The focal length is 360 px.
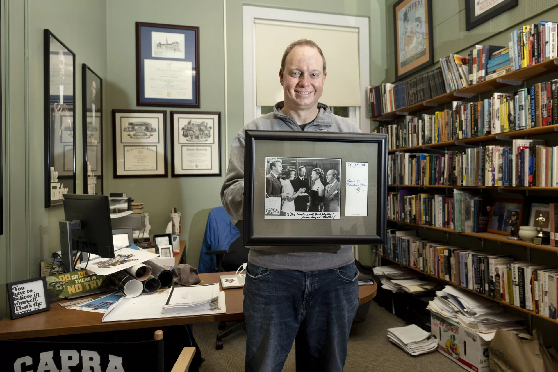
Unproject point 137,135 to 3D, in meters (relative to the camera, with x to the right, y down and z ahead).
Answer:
(-1.34, -0.48, 3.38)

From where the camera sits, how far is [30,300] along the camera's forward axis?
1.39 metres

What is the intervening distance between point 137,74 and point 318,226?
2.97 meters

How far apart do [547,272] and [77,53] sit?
10.8 ft

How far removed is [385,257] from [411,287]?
23.7 inches

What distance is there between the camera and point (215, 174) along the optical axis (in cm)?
352

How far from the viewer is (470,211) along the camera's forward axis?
2490 millimetres

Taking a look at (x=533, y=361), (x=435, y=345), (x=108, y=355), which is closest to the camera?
(x=108, y=355)

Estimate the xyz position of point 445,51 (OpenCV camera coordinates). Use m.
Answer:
(1.41, -1.14, 3.02)

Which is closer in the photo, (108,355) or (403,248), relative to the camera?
(108,355)

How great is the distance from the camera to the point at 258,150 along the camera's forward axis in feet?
3.31

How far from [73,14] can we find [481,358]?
3435 millimetres

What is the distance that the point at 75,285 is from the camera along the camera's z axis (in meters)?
1.54

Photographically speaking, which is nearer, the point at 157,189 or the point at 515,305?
the point at 515,305

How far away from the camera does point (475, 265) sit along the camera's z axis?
7.80 ft

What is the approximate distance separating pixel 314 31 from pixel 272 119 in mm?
2916

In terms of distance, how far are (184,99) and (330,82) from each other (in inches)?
59.2

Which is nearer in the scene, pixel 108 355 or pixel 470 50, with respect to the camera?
pixel 108 355

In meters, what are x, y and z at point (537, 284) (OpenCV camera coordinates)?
(1.46, 0.55, 2.00)

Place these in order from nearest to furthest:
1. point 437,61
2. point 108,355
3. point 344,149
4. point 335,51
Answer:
point 108,355 → point 344,149 → point 437,61 → point 335,51

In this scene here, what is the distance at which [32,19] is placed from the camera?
1859 millimetres

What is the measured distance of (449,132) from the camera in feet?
8.75

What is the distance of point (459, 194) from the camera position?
8.27 ft
